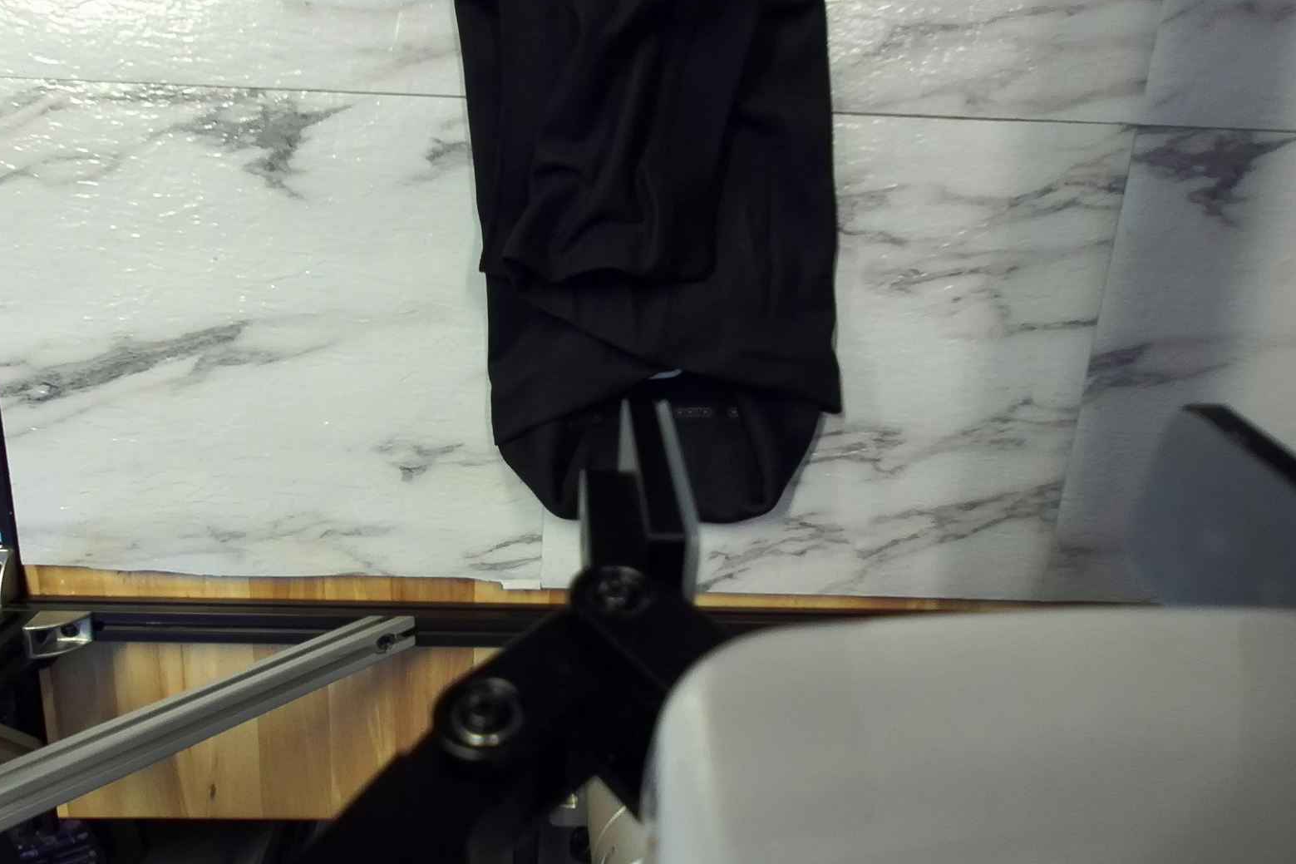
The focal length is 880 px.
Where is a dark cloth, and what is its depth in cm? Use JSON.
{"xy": [645, 66], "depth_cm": 41.4}
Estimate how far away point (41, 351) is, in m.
0.481
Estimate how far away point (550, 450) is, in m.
0.467
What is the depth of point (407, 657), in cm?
54.2
